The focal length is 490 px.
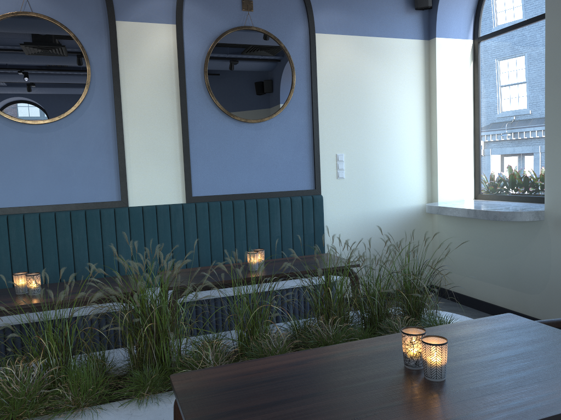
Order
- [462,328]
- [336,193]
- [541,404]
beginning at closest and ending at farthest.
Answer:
1. [541,404]
2. [462,328]
3. [336,193]

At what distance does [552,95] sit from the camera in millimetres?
3722

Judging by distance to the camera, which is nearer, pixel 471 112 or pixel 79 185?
pixel 79 185

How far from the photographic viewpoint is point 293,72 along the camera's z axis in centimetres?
451

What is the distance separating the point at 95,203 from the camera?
3.98 m

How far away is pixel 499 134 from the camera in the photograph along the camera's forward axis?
16.0 ft

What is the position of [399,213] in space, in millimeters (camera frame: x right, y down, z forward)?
(1236, 31, 5041)

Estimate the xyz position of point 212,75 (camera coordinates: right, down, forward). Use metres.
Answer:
(-0.60, -1.18, 4.26)

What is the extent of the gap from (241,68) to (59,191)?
1.87 m

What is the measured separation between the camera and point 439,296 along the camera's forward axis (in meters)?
5.13

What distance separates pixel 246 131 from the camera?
442 centimetres

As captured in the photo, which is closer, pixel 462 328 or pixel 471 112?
pixel 462 328

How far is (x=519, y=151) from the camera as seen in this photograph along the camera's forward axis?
467 centimetres

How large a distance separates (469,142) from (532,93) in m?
0.84

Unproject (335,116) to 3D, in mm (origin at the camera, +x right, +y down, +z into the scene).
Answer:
(529, -912, 4716)

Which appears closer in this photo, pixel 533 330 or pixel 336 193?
pixel 533 330

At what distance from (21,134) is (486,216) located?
12.5ft

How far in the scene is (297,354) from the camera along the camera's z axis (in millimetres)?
1722

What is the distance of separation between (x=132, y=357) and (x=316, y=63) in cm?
335

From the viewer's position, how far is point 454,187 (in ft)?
16.8

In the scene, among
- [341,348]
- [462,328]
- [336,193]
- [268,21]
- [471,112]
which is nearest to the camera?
[341,348]

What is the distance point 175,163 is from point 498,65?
10.9 ft

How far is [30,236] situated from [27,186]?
1.29ft
